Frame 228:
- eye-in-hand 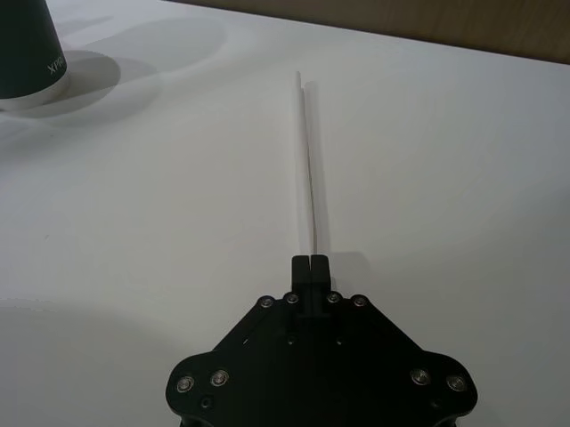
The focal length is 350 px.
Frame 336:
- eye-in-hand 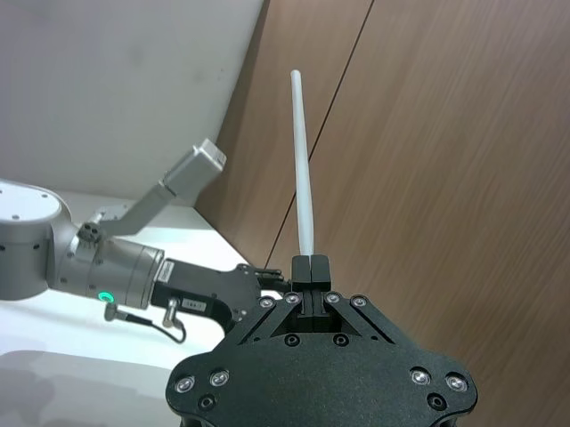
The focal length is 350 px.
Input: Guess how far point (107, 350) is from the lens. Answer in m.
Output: 0.451 m
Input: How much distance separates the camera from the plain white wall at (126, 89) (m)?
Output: 0.942 m
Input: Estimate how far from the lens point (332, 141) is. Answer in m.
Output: 0.728 m
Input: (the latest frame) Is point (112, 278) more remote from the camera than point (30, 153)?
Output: No
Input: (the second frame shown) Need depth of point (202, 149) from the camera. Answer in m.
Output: 0.258 m
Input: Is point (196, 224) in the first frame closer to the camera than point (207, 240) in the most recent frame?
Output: Yes
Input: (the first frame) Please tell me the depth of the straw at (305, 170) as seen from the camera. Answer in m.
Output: 0.228 m
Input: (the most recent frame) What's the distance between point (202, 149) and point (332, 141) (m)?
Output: 0.506 m
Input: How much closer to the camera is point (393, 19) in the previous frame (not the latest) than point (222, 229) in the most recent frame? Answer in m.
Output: 0.735 m
